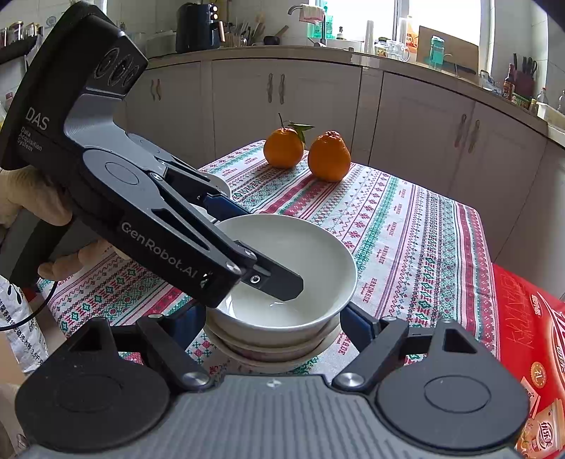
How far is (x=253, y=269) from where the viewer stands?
0.415 ft

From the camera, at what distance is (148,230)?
3.26 inches

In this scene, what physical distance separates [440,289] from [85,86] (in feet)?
1.229

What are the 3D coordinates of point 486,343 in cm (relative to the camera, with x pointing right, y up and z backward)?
(24.3, -11.5, -21.0)

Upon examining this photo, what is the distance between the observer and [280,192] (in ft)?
1.437

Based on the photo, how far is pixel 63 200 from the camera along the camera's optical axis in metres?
0.096

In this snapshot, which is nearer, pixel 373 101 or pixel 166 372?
pixel 166 372

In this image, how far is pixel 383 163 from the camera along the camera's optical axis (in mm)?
1012

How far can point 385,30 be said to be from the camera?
3.389 feet

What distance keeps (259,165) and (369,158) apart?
27.61 inches

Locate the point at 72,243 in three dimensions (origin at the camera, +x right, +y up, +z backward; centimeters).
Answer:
(-12.0, -0.1, -12.4)

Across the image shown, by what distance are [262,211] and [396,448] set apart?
0.362 m

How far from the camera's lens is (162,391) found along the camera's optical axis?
0.049m

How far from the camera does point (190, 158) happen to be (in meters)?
1.529

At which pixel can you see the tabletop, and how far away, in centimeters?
(406, 226), 38.2 centimeters

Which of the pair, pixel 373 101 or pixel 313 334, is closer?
pixel 313 334

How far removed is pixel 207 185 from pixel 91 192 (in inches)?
4.68

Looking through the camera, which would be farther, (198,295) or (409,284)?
(409,284)
